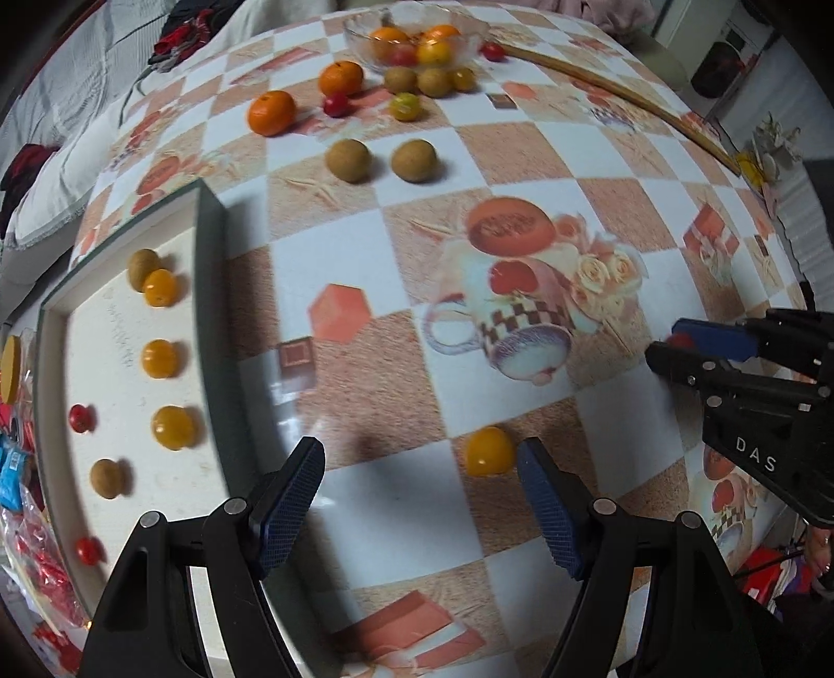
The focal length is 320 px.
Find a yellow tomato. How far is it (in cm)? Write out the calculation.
Position in the image: (489, 451)
Edges: (486, 426), (491, 476)
Size in the image = sqrt((491 - 486)**2 + (476 - 426)**2) = 50 px
Real size ~ 2.1 cm
Distance from the camera = focal length * real size / size in the image = 320 * 2.1 / 50 = 13.4 cm
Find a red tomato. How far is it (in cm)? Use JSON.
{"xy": [336, 105], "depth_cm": 17.7}
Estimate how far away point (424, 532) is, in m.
0.133
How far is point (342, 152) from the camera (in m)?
0.153
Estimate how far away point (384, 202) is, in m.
0.170
